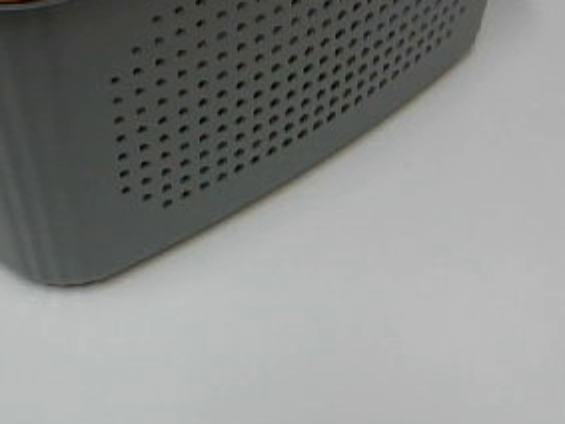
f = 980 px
Q: distance camera the basket seen at (x=264, y=67)
[metres] Answer in a sentence.
A: The photo places the basket seen at (x=264, y=67) at a depth of 0.444 m.
Q: What's the length of the vector from the surface at (x=468, y=329) to the basket seen at (x=264, y=67)? [metres] Answer in a sentence.
A: Measured in 3D, the distance from the surface at (x=468, y=329) to the basket seen at (x=264, y=67) is 0.154 m.
Q: For the log: distance between the surface at (x=150, y=359) and the surface at (x=178, y=165)? [metres] Answer in a sentence.
A: The surface at (x=150, y=359) and the surface at (x=178, y=165) sit about 0.088 m from each other.
Q: How far from the camera would you say the surface at (x=276, y=339) is? [metres] Answer in a sentence.
A: The distance between the lens and the surface at (x=276, y=339) is 0.453 m.
Q: Depth to the surface at (x=372, y=235), please. [metres] Answer in a sentence.
A: In this image, the depth of the surface at (x=372, y=235) is roughly 0.502 m.
Q: Work out how far the surface at (x=150, y=359) is from the camera's viewpoint. [metres] Answer in a sentence.
A: The surface at (x=150, y=359) lies at roughly 0.443 m from the camera.
